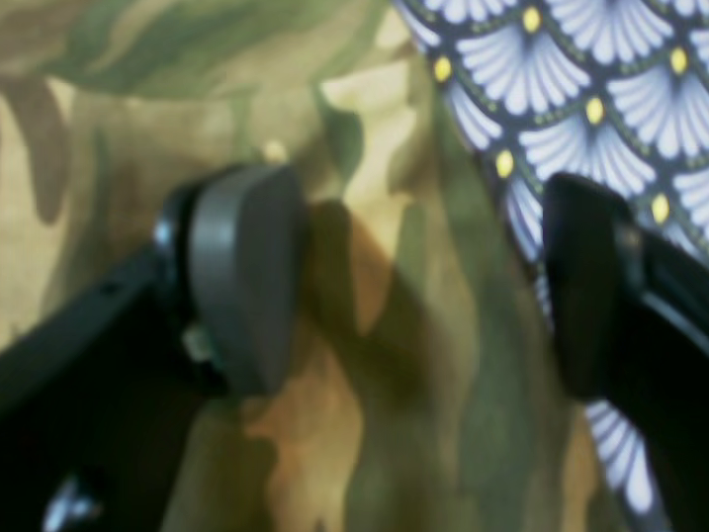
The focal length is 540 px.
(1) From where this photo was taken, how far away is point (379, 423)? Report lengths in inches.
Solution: 4.5
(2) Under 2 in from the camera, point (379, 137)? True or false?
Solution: false
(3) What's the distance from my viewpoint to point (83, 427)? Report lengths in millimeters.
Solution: 71
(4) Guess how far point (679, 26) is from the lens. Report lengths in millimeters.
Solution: 128
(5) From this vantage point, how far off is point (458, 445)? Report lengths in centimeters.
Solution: 11.1
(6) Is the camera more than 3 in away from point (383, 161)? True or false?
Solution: true
